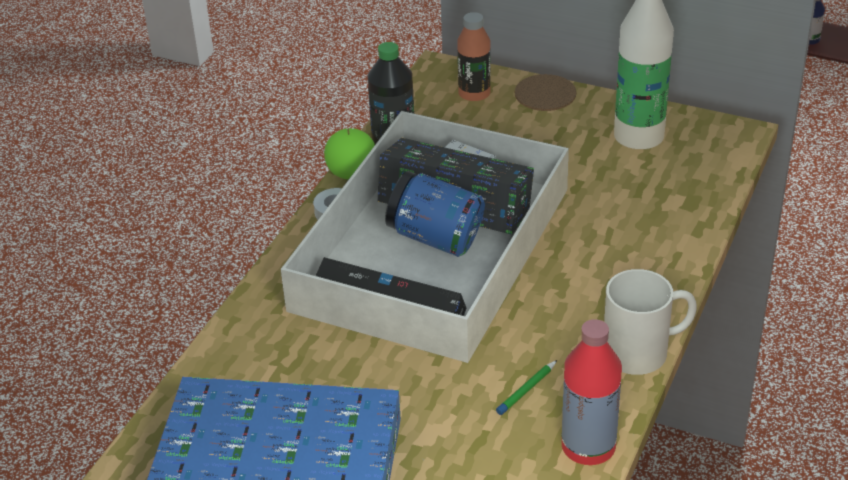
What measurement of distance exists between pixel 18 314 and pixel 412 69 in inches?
49.80

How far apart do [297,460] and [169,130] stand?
7.058 ft

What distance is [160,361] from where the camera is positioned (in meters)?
3.025

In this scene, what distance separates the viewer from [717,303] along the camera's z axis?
2.589 m

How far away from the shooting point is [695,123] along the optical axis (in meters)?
2.203

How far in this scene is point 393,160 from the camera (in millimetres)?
2012

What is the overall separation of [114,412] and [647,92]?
4.524 ft

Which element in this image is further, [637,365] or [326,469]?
[637,365]

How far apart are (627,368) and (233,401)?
0.488 m

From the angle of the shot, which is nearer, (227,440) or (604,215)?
(227,440)

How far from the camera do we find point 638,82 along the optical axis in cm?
208.3

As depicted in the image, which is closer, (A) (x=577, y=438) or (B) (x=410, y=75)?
(A) (x=577, y=438)

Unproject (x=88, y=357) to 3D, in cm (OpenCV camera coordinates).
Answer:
(-70.8, 24.8, 304.1)

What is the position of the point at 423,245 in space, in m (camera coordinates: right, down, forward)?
(-0.001, 0.008, 2.000)

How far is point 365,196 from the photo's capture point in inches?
81.18

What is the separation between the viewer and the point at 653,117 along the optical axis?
2.124 metres

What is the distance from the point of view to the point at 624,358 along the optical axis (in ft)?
5.861

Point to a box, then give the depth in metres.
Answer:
[466,173], 1.977 metres
